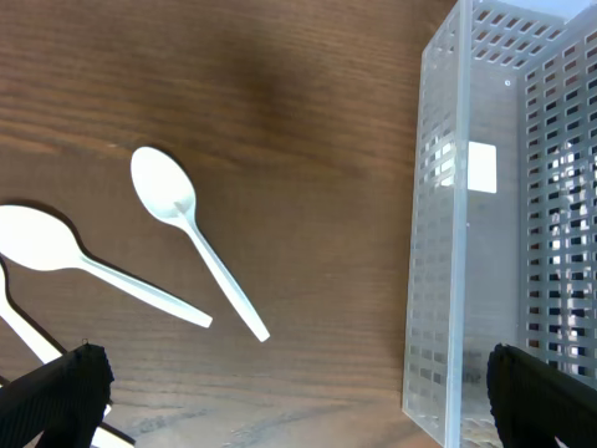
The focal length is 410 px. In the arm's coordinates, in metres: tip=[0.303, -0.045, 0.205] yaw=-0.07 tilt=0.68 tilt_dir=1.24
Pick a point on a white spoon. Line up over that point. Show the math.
White spoon: pixel (162, 184)
Where the gripper would land: (233, 323)
Error right in the picture ≈ -0.057 m
Error up in the picture ≈ 0.102 m
Picture right, in the arm's axes = (cos(yaw), sin(yaw)) = (cos(-0.07), sin(-0.07)) = (0.998, -0.070)
Picture up, in the arm's axes = (-sin(yaw), cos(yaw)) = (0.070, 0.998)
Move = error right × picture right + error up × picture up = -0.057 × (0.998, -0.070) + 0.102 × (0.070, 0.998) = (-0.050, 0.106) m
Goal = tip + move = (0.303, -0.045) + (-0.050, 0.106) = (0.253, 0.061) m
Distance to move = √((-0.050)² + 0.106²) = 0.117 m
Already lined up (within 0.02 m)? 0.117 ≥ 0.02, so no
